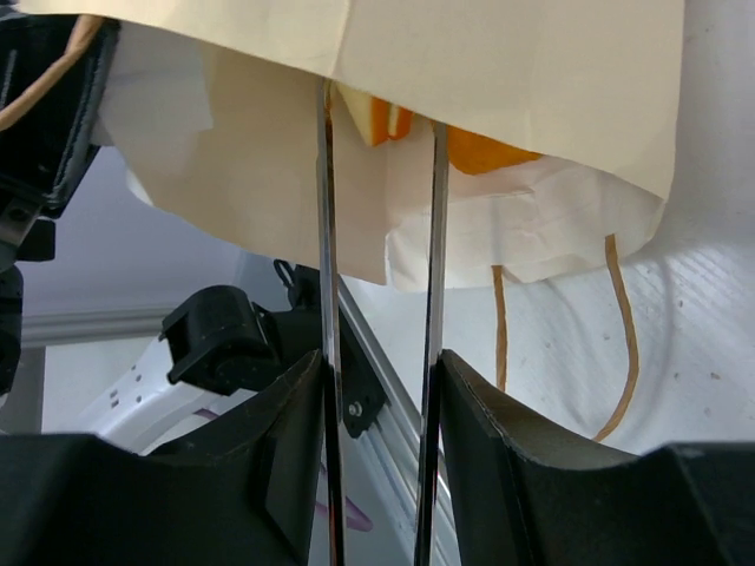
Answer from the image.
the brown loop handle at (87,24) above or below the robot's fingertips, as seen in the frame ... Above.
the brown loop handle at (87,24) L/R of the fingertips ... Left.
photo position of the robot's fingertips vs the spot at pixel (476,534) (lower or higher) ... Higher.
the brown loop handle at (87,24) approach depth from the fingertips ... 6.8 cm.
